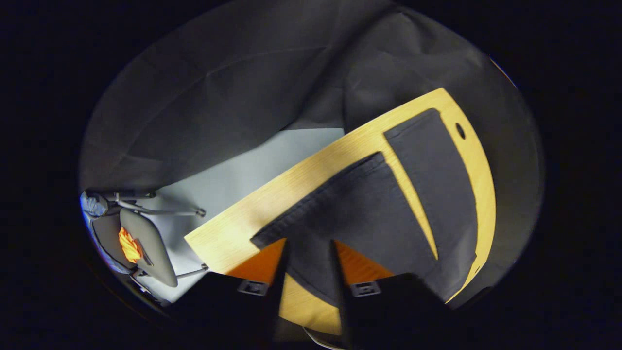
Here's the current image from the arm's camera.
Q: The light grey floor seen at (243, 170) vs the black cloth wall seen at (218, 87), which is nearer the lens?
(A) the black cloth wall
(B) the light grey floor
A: A
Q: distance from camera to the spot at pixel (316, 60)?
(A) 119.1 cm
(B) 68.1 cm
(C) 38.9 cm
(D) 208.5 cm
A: C
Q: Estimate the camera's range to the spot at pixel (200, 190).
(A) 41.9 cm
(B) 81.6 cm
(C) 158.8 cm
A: B
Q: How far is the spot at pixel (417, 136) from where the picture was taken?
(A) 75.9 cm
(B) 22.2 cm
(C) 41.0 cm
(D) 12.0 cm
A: B
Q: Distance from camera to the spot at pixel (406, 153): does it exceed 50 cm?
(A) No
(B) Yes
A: A
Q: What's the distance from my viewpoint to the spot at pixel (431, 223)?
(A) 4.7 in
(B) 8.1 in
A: B
